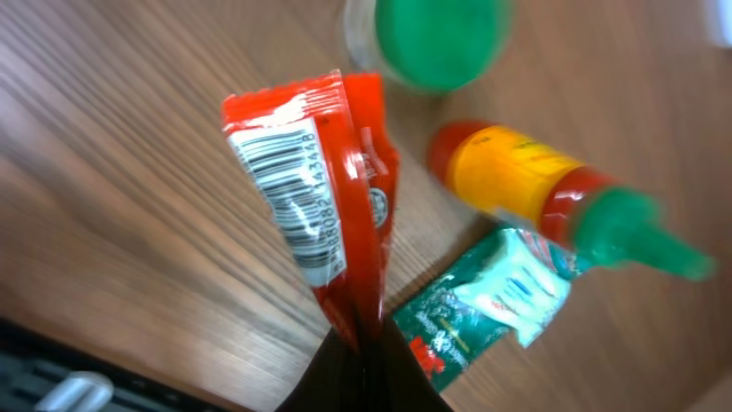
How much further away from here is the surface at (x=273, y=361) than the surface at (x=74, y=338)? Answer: 6.6 cm.
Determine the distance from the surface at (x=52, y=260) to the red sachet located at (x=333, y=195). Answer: 26.0 cm.
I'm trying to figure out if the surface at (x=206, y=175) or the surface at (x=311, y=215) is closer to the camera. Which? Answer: The surface at (x=311, y=215).
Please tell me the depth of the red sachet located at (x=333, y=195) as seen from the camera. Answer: 7.2 cm.
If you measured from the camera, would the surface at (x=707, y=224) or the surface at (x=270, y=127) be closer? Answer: The surface at (x=270, y=127).
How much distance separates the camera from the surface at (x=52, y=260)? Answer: 23.7 cm.
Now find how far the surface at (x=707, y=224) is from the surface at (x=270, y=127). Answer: 62.2 cm.
